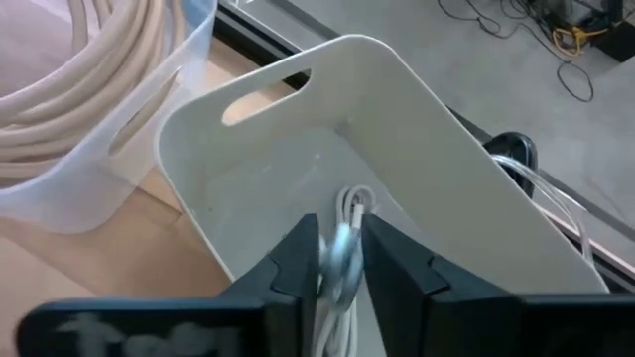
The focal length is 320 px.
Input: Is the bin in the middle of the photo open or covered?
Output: The bin is open at the top.
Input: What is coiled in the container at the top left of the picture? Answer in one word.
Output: Tubing
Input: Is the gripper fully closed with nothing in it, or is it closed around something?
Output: Closed around something
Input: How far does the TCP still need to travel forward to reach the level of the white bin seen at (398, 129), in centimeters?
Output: approx. 10.9 cm
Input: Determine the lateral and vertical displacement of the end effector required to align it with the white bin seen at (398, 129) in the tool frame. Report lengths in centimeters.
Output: 4.2 cm to the right / 1.2 cm up
